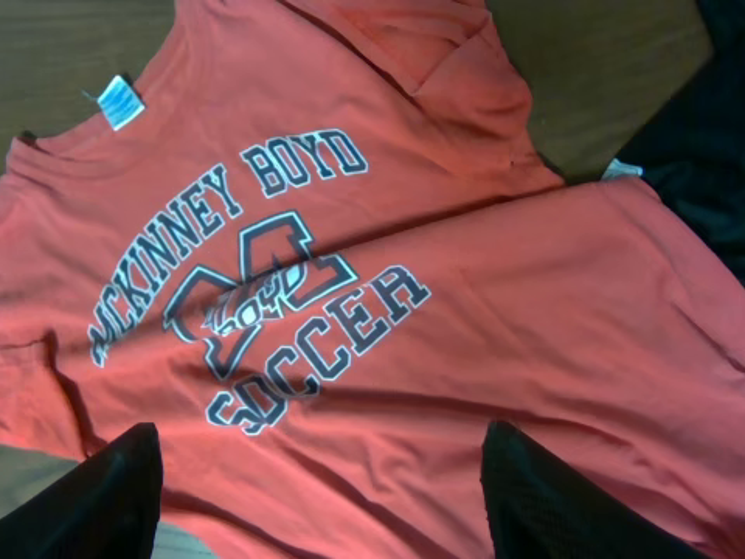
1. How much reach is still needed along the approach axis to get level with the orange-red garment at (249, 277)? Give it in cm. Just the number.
30.5
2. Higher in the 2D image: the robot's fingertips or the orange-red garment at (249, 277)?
The orange-red garment at (249, 277)
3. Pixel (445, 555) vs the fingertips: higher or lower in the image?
Lower
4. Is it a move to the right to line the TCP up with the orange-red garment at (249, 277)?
No
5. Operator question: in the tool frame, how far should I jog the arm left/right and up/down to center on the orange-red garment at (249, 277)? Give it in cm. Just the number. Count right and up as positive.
-5.9, -10.1
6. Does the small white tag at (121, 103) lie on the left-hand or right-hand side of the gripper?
left
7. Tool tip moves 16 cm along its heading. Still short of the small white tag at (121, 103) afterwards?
Yes
